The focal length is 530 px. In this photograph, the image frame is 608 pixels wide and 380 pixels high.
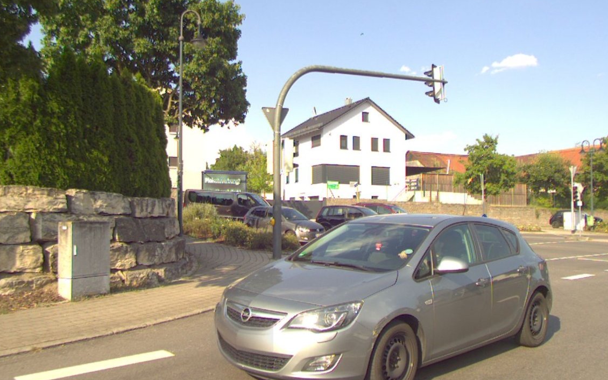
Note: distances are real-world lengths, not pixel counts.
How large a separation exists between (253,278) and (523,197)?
61.5 m

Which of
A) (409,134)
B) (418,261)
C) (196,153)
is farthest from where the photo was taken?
(409,134)

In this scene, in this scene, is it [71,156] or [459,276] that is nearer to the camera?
[459,276]

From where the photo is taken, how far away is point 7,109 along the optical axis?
8930 mm

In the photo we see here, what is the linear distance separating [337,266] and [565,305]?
18.7ft

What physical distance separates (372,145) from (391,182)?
433 cm

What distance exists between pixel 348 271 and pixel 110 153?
23.0ft

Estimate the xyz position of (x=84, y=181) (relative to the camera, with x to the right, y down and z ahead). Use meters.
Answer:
(-4.12, -0.15, 9.71)

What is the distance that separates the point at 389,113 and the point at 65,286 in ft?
165

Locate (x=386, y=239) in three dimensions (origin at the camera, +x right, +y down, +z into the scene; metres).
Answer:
(0.85, 0.51, 5.67)

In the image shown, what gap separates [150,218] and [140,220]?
68cm

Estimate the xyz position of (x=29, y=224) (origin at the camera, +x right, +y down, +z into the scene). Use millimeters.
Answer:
(-4655, 558, 8686)

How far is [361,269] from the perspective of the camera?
15.7 ft

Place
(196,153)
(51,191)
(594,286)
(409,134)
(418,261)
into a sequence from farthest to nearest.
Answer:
(409,134)
(196,153)
(594,286)
(51,191)
(418,261)

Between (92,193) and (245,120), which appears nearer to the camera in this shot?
(92,193)

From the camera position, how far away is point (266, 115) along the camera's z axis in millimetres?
15225

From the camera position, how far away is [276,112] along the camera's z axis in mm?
15026

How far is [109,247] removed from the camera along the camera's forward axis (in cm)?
862

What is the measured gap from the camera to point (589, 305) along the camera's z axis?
29.6 ft

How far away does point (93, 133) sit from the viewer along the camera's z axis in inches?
398

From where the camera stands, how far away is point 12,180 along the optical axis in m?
8.76

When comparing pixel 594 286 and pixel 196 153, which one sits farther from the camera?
pixel 196 153

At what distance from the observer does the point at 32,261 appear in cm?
828
